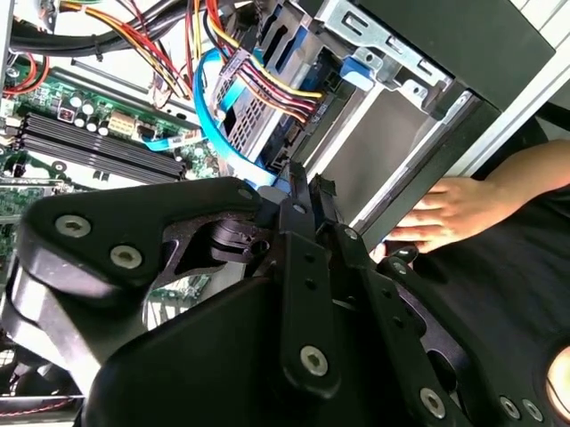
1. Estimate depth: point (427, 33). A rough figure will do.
~0.16 metres.
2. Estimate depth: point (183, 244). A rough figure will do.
~0.10 metres.
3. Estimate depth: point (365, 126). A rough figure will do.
~0.28 metres.
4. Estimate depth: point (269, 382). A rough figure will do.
~0.06 metres.
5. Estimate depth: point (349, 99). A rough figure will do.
~0.19 metres.
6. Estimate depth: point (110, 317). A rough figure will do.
~0.07 metres.
